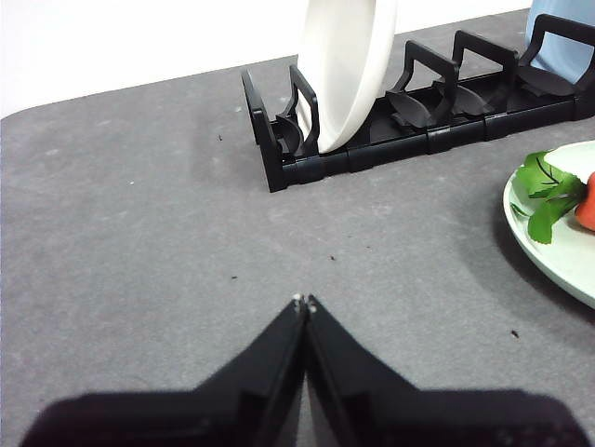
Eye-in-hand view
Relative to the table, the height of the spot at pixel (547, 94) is 0.6 inches.
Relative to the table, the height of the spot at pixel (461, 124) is 0.8 inches.
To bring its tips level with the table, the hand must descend 4.2 inches.
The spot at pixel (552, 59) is 1.5 inches above the table.
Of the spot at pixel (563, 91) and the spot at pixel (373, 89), the spot at pixel (373, 89) is higher.
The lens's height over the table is 8.2 inches.
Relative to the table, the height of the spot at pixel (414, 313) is 0.0 inches.
